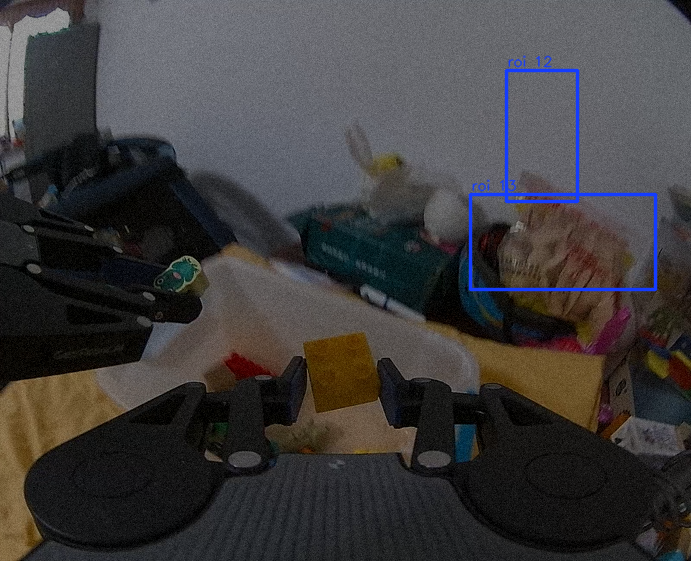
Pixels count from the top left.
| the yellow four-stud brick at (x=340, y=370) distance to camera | 12.1 cm |
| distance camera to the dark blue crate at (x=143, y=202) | 53.3 cm |
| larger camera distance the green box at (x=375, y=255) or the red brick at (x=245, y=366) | the green box |
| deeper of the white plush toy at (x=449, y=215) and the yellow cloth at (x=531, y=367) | the white plush toy |
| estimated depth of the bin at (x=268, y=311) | 30.9 cm |
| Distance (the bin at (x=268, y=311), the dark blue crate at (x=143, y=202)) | 43.2 cm |
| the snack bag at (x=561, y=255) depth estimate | 36.1 cm |
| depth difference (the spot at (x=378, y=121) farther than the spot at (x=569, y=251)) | 23.5 cm |
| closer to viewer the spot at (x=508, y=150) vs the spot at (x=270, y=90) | the spot at (x=508, y=150) |
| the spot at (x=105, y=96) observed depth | 129.1 cm |
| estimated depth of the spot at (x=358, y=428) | 31.4 cm |
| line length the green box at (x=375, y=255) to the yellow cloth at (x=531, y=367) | 28.7 cm |
